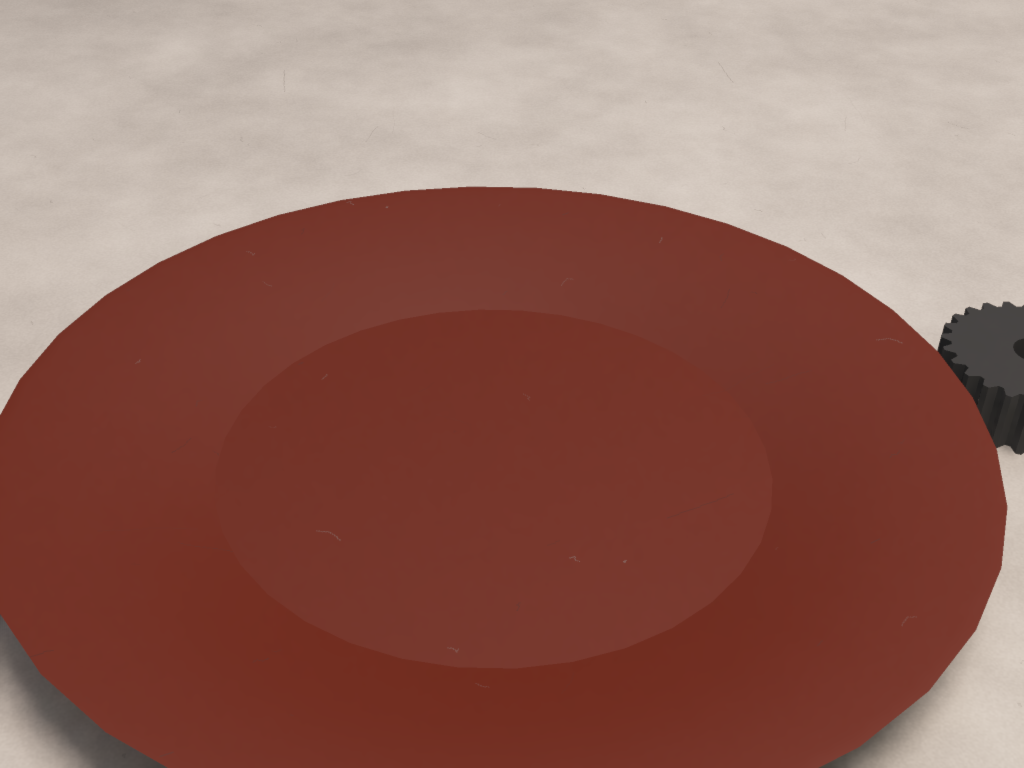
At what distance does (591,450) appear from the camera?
1.071 ft

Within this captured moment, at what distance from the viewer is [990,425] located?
0.337 m

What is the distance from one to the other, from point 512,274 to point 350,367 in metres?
0.062

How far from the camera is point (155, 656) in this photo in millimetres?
256

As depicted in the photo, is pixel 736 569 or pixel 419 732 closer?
pixel 419 732

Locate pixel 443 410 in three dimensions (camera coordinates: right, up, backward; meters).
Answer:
(-0.018, -0.007, -0.339)

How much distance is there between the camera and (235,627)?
27.0 cm

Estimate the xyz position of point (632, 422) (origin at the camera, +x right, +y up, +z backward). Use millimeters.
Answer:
(31, -10, -336)

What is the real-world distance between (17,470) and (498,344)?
133 mm

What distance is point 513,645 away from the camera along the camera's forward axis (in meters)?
0.273

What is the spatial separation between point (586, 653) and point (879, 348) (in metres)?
0.129

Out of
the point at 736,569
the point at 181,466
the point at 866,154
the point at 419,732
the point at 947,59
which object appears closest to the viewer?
the point at 419,732

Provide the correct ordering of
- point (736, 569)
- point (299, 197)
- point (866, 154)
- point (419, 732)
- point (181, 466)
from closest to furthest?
1. point (419, 732)
2. point (736, 569)
3. point (181, 466)
4. point (299, 197)
5. point (866, 154)

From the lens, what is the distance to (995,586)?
0.295 meters

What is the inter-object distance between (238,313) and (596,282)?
10.5cm

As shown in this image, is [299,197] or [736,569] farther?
[299,197]

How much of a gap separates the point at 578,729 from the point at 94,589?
10.6 centimetres

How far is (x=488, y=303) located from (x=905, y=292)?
13.0cm

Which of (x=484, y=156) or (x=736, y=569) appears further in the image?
(x=484, y=156)

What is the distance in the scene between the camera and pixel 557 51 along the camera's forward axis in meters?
0.553

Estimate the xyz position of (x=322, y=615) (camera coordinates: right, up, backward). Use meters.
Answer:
(-0.041, -0.050, -0.279)

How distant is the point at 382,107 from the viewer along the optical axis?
19.83 inches

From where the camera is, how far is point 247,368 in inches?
13.75
